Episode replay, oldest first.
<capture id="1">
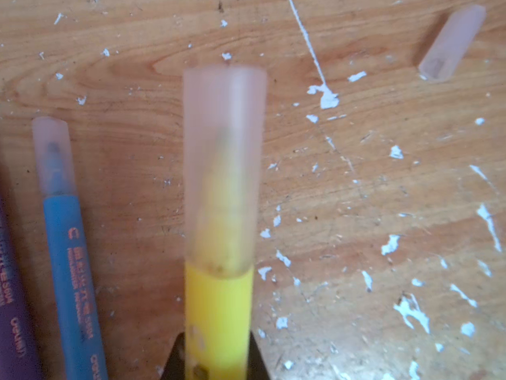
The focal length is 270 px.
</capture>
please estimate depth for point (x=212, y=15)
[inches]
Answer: 5.9 in or so.
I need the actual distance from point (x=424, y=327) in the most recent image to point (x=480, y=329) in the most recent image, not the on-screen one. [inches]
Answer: Roughly 1.1 in in a straight line.
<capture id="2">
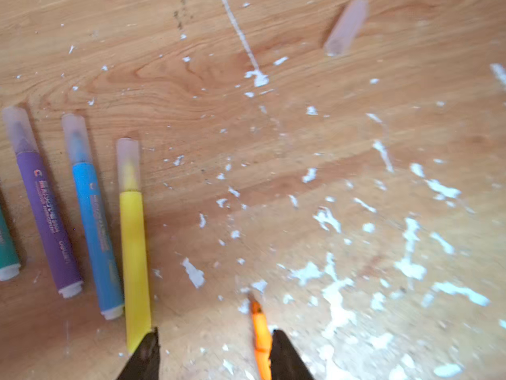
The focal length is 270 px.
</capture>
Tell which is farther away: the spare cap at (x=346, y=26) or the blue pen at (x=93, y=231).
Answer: The spare cap, I'd say.
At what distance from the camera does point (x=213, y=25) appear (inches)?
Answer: It's 8.3 in away.
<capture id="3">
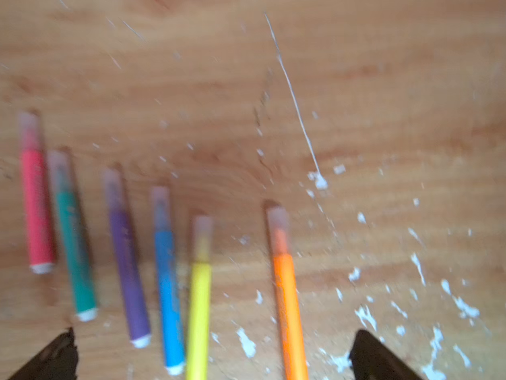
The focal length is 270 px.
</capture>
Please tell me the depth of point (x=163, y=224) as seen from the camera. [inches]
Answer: 8.6 in from the camera.
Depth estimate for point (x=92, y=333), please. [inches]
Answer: 7.7 in, roughly.
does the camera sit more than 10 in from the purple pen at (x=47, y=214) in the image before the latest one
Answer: No.
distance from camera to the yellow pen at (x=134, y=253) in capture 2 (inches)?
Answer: About 6.6 in.
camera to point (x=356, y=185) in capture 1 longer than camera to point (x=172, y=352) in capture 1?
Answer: Yes.
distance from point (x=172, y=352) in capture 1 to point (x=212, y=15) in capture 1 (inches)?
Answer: Roughly 6.0 in in a straight line.
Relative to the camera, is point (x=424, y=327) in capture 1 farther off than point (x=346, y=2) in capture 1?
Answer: No.
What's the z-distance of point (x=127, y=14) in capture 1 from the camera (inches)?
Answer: It's about 5.5 in away.
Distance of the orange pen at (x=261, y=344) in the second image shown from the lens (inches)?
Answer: Somewhere near 6.7 in.
